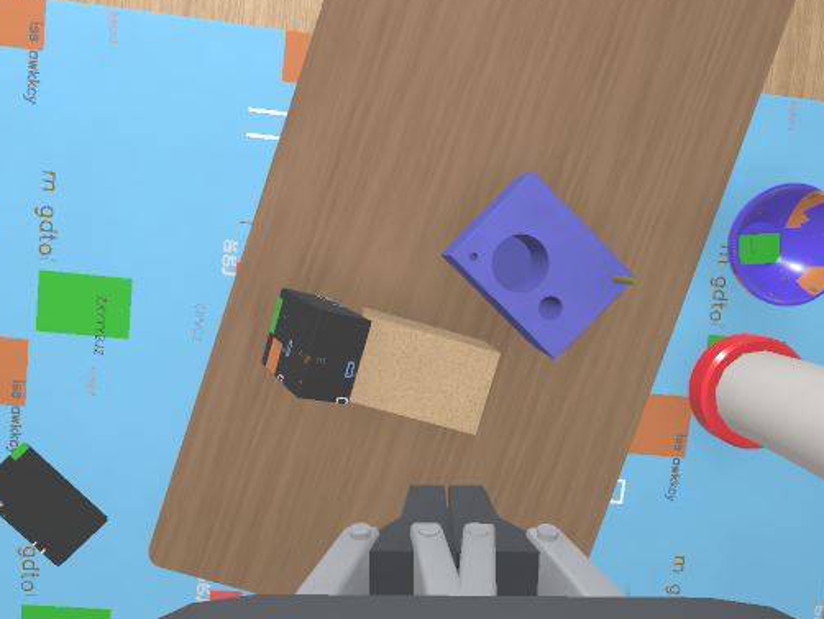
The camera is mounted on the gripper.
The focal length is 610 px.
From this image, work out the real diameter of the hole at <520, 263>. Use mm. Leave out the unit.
40

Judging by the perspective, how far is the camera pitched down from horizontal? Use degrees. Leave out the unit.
82

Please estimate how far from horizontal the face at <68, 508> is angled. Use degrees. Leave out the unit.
0

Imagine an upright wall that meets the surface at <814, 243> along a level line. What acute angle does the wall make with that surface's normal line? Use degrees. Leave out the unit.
52

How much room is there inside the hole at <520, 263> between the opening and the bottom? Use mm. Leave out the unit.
44

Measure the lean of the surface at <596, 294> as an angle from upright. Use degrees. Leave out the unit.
90

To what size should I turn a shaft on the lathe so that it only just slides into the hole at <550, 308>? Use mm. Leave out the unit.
17

